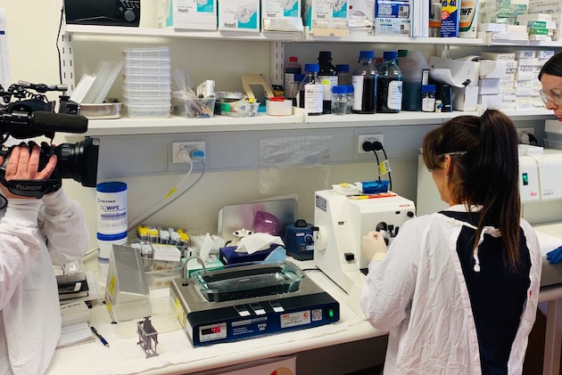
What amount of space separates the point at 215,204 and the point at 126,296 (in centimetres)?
68

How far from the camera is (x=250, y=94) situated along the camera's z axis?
2.07 m

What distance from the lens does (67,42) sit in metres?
1.83

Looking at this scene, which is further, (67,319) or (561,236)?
(561,236)

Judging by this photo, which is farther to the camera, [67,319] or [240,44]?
[240,44]

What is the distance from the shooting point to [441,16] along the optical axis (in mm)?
2233

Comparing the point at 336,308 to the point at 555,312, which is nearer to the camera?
the point at 336,308

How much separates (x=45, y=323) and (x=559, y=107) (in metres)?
1.56

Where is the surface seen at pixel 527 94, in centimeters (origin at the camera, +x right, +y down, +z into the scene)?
(105, -39, 242)

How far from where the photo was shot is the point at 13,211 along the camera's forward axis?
128 cm

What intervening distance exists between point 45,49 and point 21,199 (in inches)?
32.9

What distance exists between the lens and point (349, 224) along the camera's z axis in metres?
1.89

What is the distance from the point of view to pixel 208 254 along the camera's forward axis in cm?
202

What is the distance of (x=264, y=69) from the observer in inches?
87.2

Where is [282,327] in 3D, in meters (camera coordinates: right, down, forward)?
(0.00, 0.39, 1.62)

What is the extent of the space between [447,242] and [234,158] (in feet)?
3.54

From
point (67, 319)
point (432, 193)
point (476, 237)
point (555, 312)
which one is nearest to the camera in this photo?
point (476, 237)

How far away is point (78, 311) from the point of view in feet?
5.37

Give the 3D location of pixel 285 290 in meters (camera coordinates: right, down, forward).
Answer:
(0.02, 0.31, 1.73)

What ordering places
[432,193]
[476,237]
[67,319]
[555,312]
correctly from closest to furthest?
[476,237], [67,319], [555,312], [432,193]

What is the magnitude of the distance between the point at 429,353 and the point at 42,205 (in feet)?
3.42

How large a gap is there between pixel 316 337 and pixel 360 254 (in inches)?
14.1

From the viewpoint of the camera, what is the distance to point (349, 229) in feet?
6.21
